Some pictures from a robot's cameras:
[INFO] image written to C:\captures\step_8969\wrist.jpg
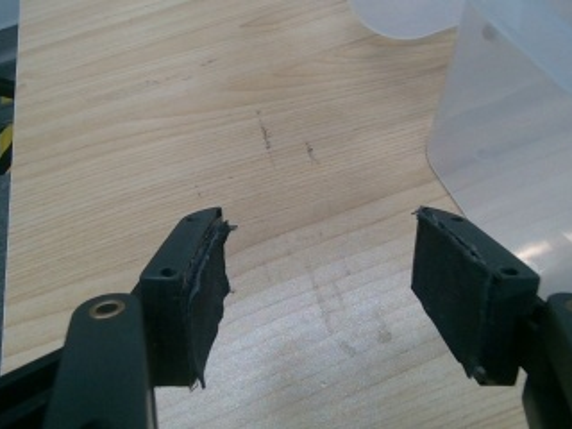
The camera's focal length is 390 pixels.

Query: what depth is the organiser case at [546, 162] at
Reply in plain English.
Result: I'd say 12.2 cm.
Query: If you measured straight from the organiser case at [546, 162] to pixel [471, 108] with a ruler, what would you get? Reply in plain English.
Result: Best guess: 3.7 cm.
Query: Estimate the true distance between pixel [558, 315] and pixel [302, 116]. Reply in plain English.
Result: ~17.7 cm
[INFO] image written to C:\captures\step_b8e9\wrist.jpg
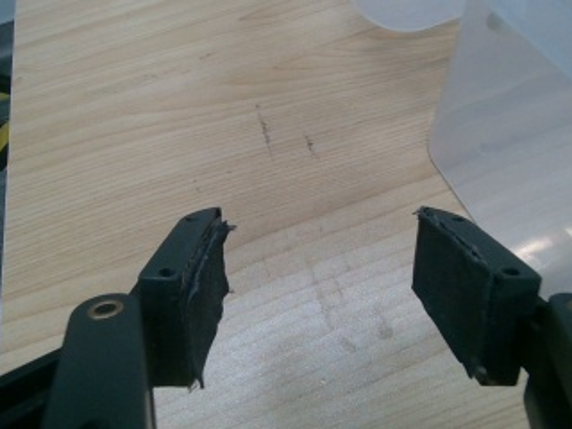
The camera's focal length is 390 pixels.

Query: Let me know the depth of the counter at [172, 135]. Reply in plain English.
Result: Maybe 22.1 cm.
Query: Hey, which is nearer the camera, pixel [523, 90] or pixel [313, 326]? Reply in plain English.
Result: Pixel [523, 90] is closer.
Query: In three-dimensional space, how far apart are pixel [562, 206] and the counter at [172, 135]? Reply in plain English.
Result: About 18.6 cm, straight-line.
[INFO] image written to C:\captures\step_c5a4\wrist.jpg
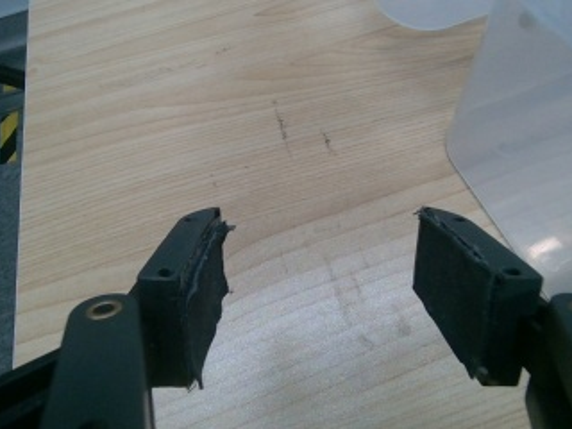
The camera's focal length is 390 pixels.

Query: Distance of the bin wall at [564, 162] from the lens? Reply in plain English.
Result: Somewhere near 12.7 cm.
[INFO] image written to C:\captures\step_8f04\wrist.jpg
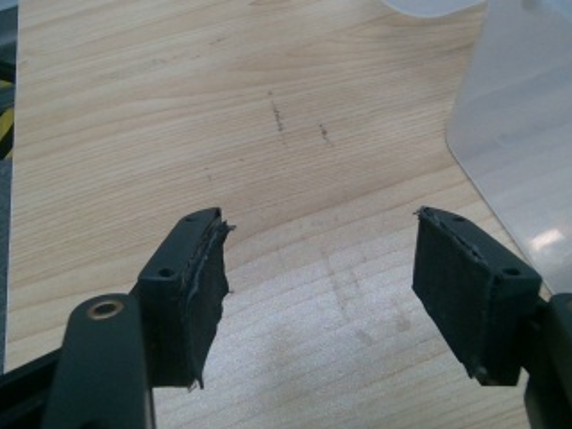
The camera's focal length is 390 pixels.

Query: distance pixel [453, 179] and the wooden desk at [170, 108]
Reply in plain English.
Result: About 15.6 cm apart.
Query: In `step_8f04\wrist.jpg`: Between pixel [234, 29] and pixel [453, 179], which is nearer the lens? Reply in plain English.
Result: pixel [453, 179]
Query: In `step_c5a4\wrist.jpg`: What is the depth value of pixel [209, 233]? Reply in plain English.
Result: Roughly 9.1 cm.
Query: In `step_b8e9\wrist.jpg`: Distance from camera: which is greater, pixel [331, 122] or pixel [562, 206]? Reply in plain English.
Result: Pixel [331, 122] is further away.
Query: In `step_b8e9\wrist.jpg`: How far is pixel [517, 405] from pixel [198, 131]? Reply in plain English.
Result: roughly 19.4 cm
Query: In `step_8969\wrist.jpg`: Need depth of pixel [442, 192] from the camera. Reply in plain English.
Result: 19.0 cm or so.
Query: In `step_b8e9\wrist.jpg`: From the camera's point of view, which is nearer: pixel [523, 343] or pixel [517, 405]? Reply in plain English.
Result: Pixel [523, 343], it seems.
